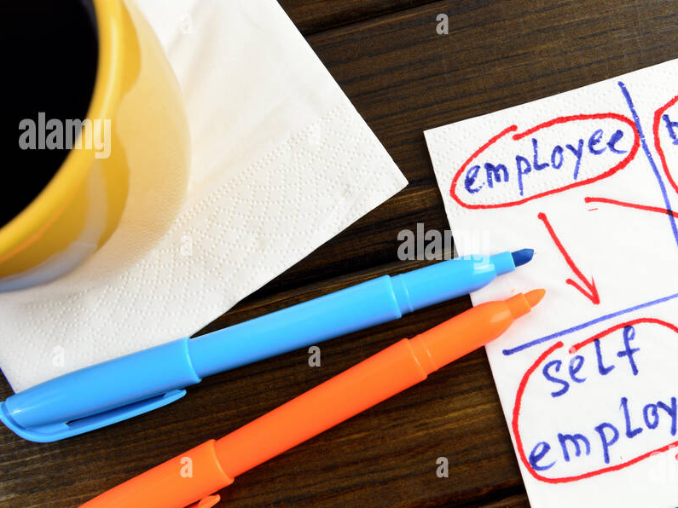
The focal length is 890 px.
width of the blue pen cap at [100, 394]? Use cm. It's about 1.5 centimetres across.
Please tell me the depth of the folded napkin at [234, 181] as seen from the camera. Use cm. The folded napkin at [234, 181] sits about 23.8 centimetres away.
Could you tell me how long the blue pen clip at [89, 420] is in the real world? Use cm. 4.6 centimetres, roughly.
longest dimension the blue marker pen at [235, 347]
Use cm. That's around 14.1 centimetres.
